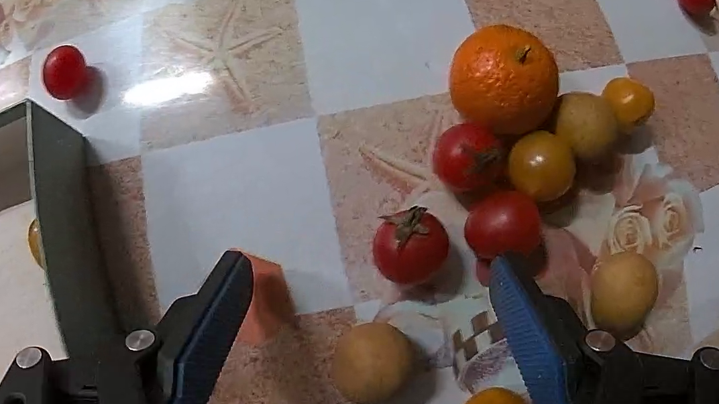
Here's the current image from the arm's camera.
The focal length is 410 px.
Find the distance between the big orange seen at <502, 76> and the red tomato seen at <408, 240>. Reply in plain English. From the big orange seen at <502, 76> to the red tomato seen at <408, 240> it is 5.5 centimeters.
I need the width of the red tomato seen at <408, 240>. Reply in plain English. Edge to edge, the red tomato seen at <408, 240> spans 2.2 centimeters.
